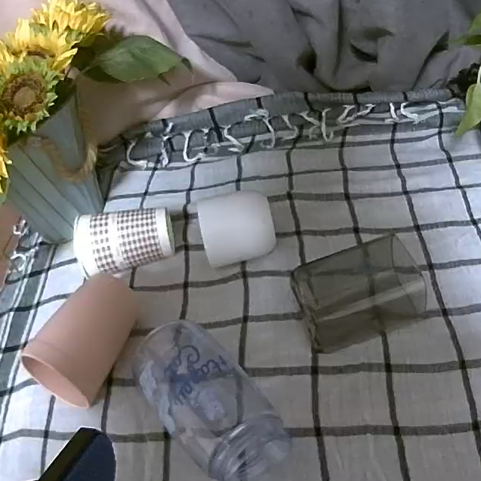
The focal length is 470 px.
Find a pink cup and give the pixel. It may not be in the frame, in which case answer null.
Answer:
[81, 340]
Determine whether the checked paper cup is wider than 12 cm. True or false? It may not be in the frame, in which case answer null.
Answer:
false
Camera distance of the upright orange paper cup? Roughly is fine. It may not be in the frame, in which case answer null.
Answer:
null
